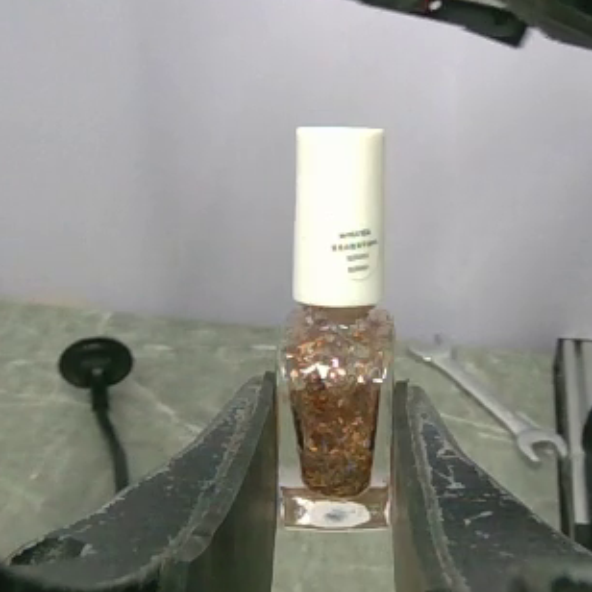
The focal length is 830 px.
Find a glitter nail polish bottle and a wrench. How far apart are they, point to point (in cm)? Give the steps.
Glitter nail polish bottle: at (335, 356), depth ≈ 13.7 cm
Wrench: at (539, 443), depth ≈ 73.8 cm
Gap across the image ≈ 19.0 cm
Depth gap = 73.8 − 13.7 = 60.1 cm
Straight-line distance = √(gap across the image² + depth gap²) = √(19.0² + 60.1²) = 63.0 cm
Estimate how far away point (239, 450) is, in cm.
11.1
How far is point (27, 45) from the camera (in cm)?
80.5
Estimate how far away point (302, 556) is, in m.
0.622
